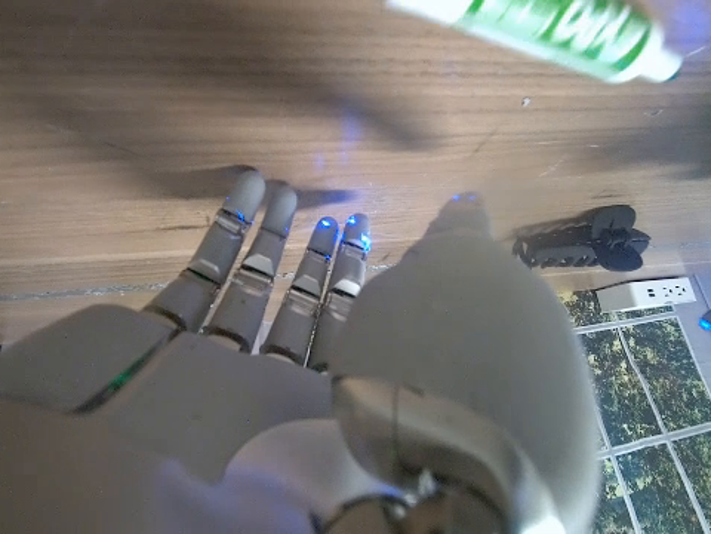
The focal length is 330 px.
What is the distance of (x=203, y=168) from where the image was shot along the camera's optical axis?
5.66 inches

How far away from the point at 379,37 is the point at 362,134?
4.2 centimetres

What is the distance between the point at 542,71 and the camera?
0.13m

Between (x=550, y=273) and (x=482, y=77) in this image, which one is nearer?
(x=482, y=77)

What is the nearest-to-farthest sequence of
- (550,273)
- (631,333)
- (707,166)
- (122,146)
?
(122,146) → (707,166) → (550,273) → (631,333)

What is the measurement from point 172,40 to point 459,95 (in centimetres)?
9.8

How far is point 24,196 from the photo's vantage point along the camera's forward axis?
0.462ft

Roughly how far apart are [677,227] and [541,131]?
30.0 cm

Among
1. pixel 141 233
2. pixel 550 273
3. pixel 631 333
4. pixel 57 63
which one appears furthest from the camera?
pixel 631 333

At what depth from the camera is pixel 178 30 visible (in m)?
0.09

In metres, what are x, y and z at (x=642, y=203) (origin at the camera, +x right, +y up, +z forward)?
(0.215, 0.043, 0.273)

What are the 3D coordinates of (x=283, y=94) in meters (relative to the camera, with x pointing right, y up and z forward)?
(-0.025, 0.055, 0.114)

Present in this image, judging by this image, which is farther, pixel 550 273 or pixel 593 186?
pixel 550 273

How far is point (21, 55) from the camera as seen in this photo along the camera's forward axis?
0.278ft

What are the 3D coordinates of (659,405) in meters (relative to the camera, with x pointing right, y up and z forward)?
(0.560, -0.239, 0.659)

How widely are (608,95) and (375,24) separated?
0.11 meters

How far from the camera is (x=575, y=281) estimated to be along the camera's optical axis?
58.2 cm

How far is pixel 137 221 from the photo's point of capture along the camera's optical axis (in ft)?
0.58

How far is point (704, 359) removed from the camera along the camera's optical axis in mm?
710

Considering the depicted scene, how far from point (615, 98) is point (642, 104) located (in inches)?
0.68

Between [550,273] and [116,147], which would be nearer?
[116,147]

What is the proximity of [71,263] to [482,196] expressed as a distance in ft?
0.92

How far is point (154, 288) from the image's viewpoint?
0.972ft
